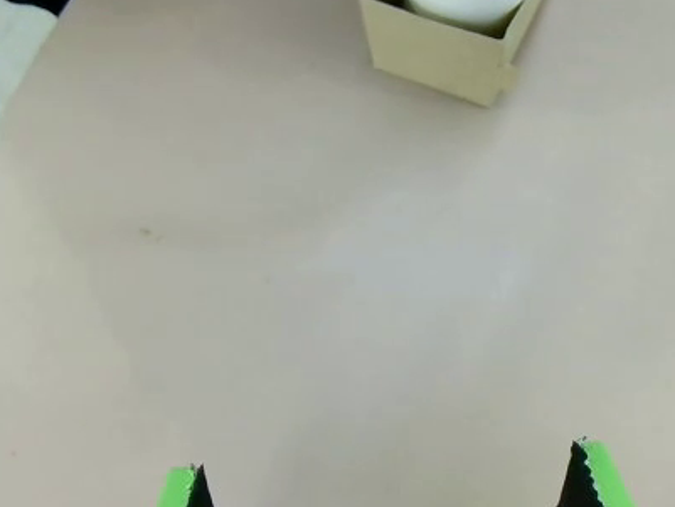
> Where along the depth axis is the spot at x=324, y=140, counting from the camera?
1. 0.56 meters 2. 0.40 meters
2
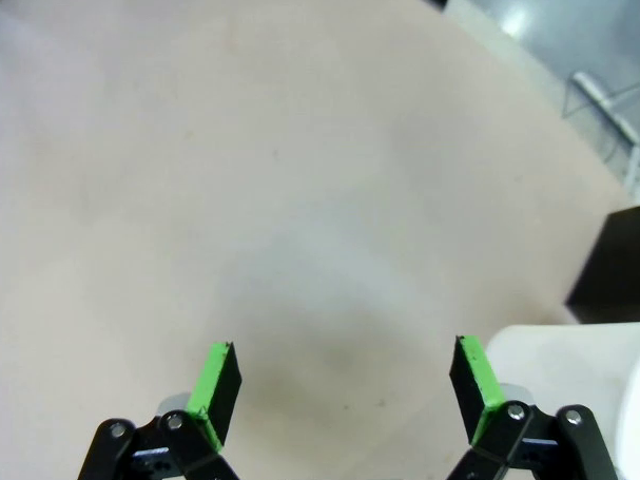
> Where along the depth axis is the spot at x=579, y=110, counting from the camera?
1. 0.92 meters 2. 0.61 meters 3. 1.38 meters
3
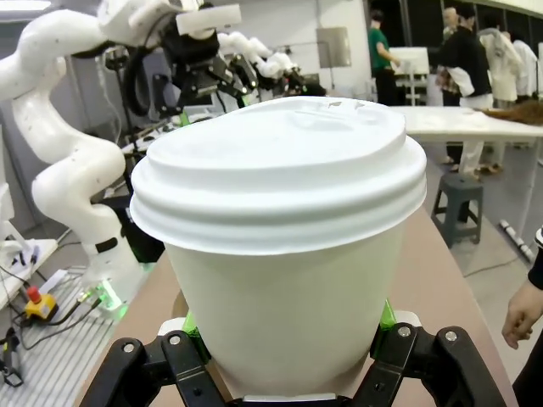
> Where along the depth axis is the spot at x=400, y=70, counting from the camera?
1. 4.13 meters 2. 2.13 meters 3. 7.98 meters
1
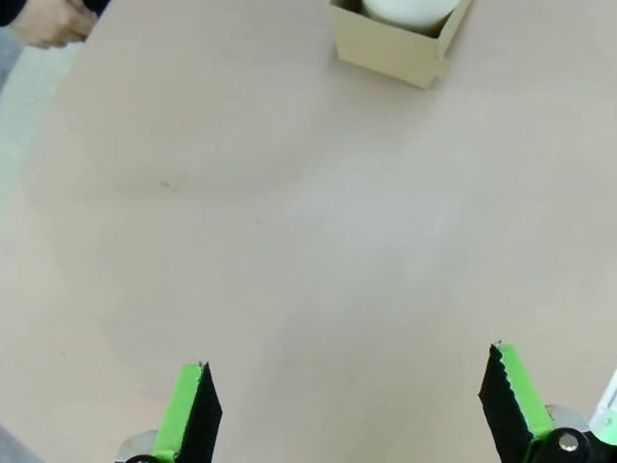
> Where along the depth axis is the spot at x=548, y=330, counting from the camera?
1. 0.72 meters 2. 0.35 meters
2
